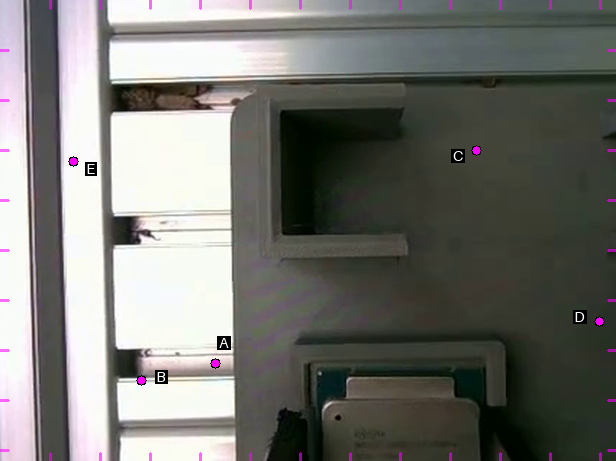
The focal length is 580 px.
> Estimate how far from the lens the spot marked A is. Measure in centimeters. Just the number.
17.5
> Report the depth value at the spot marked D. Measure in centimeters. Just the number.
15.7
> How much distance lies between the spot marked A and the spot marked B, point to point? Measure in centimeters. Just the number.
2.3
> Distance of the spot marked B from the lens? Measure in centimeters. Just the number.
17.6
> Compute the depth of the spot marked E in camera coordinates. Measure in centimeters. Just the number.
18.0
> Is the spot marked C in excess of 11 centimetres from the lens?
yep
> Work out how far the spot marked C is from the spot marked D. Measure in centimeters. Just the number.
6.1
